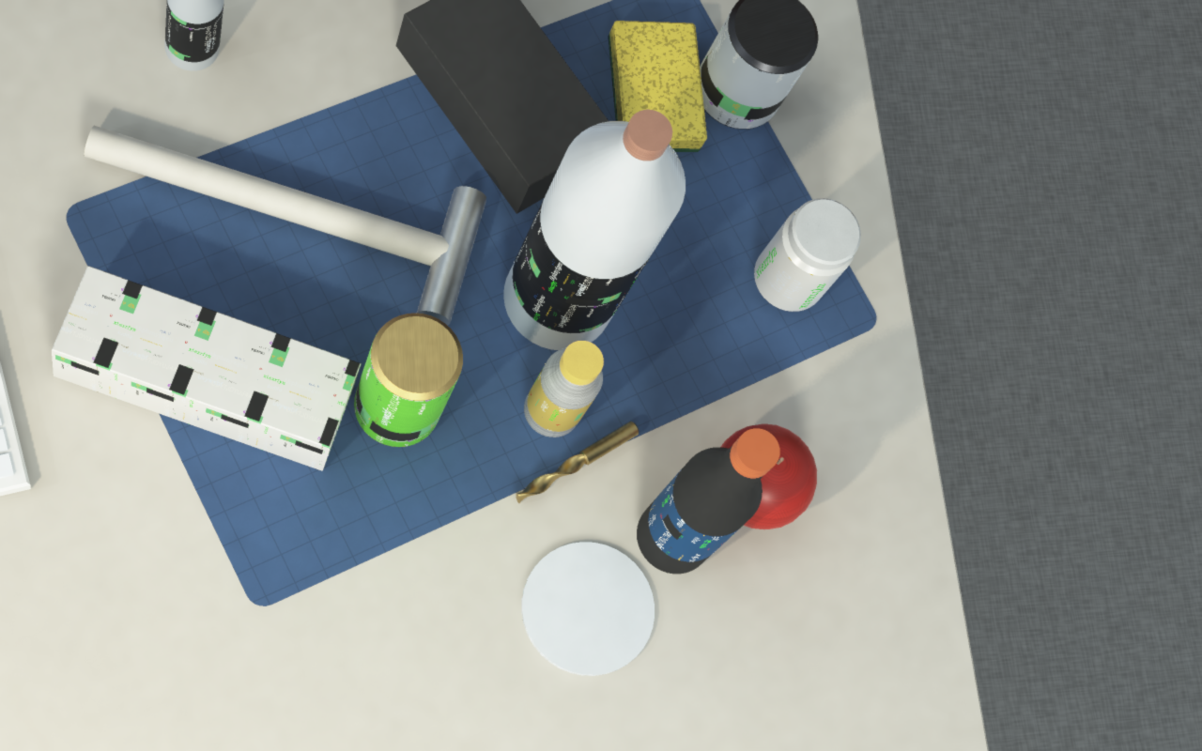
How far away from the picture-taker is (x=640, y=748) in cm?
158.1

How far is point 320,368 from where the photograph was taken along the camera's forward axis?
155.9 cm

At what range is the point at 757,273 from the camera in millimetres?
1711

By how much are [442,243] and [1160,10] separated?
142.9cm

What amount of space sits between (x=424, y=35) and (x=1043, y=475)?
112.0cm

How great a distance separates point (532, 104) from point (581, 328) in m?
0.19

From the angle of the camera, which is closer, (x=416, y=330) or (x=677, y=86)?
(x=416, y=330)

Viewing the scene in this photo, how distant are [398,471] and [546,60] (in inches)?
13.73

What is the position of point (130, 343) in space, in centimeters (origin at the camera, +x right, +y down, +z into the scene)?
(-33.9, -2.3, 153.5)

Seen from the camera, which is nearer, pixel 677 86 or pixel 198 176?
pixel 198 176

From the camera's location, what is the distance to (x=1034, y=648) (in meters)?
2.42

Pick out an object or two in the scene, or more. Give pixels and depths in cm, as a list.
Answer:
- coaster (588, 608): 160.3 cm

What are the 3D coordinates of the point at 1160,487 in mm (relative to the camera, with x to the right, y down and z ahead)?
(662, 133, 2520)

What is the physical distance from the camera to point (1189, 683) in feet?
8.03

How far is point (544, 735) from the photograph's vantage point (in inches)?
61.76

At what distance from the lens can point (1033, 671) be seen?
241.1 centimetres

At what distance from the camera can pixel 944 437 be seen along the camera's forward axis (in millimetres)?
2481

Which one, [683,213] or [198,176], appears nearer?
[198,176]
